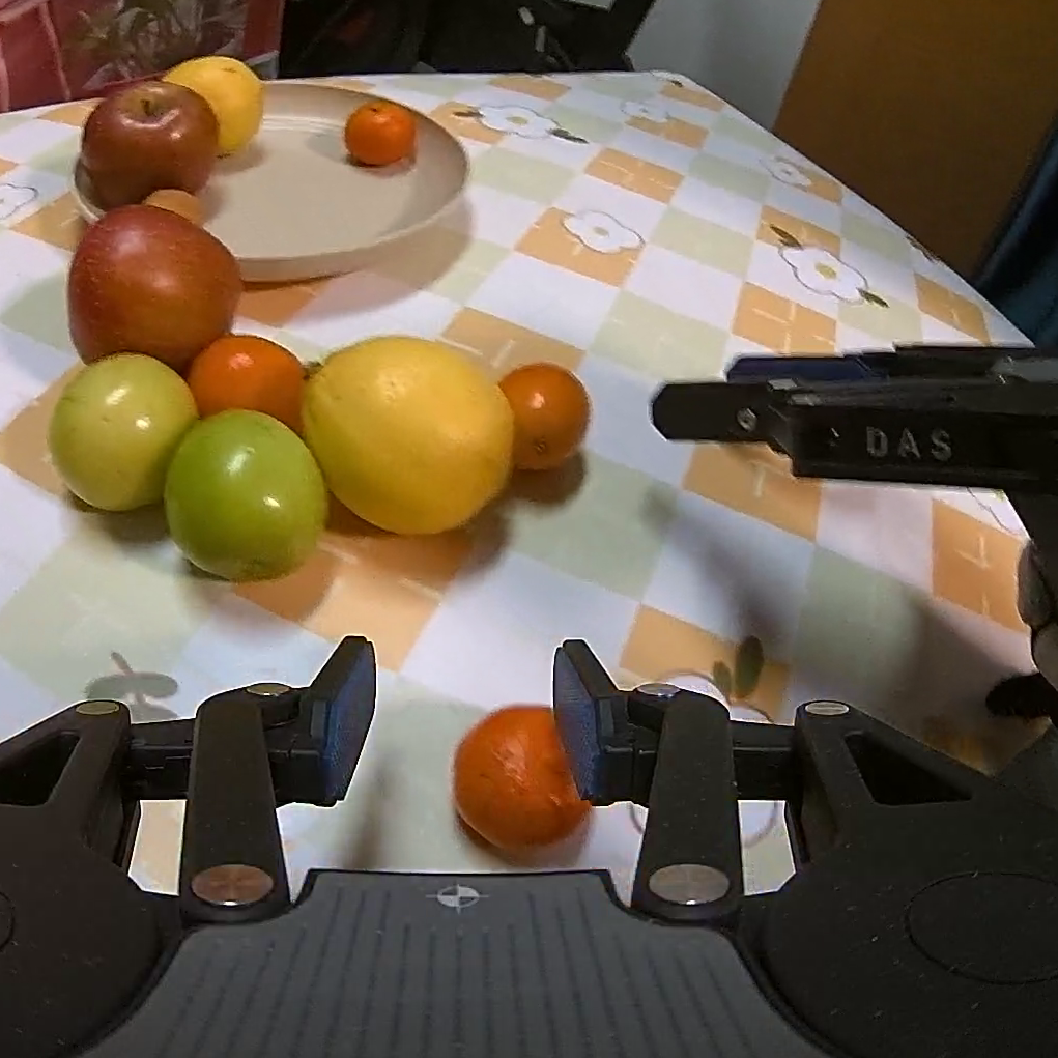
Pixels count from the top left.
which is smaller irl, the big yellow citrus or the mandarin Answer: The mandarin
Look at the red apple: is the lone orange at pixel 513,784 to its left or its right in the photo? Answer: Right
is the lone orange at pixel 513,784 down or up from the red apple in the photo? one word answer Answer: Down
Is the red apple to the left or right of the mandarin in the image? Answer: Left
